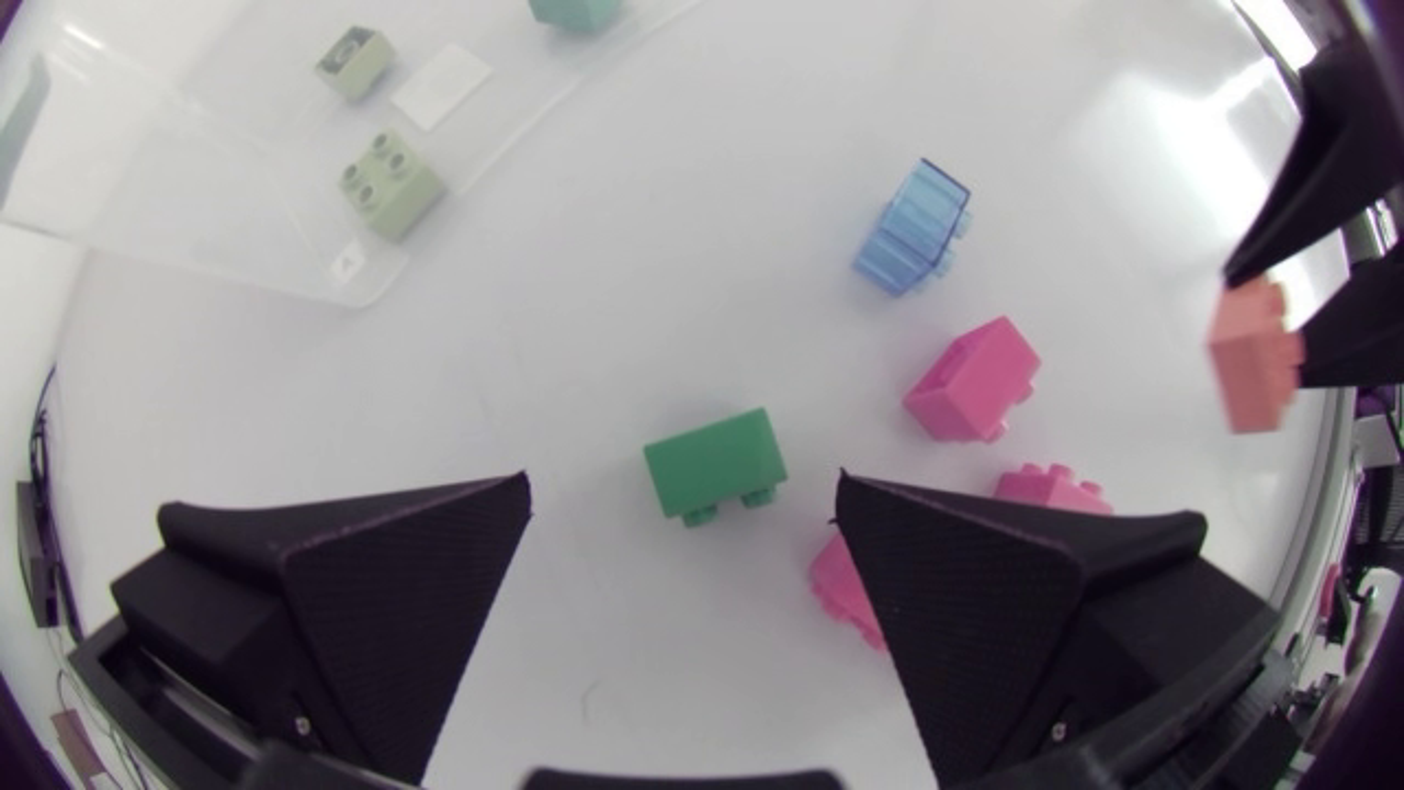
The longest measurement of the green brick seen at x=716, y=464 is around 0.032 m.
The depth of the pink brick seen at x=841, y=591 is 0.111 m.
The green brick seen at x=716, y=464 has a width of 0.019 m.
